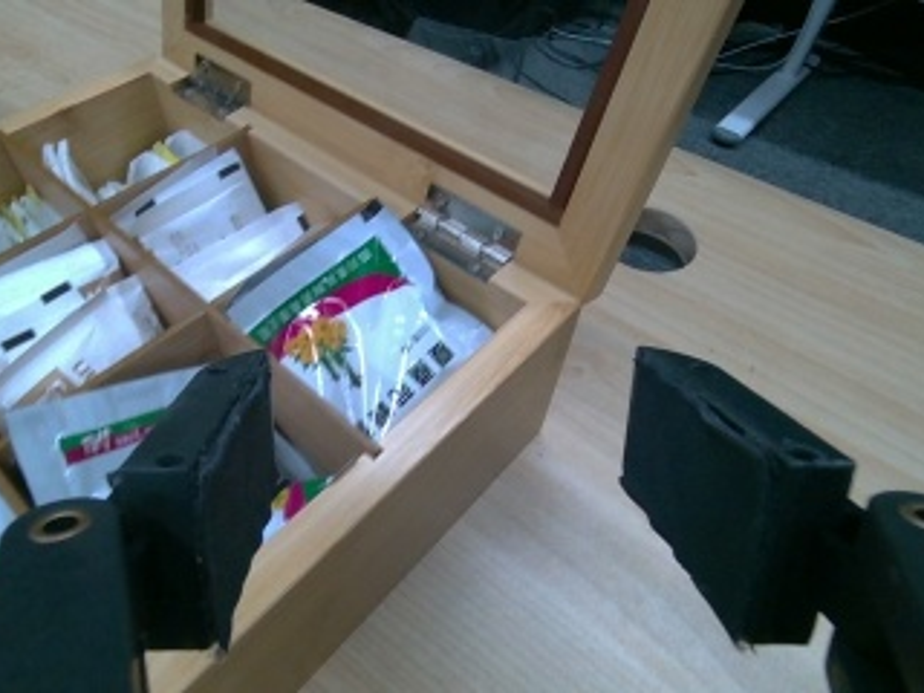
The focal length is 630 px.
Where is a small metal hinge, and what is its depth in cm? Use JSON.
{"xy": [451, 223], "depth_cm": 21.3}
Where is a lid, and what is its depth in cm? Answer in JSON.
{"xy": [489, 122], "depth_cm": 38.3}
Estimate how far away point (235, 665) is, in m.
0.141
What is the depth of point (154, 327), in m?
0.221
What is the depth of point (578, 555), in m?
0.217
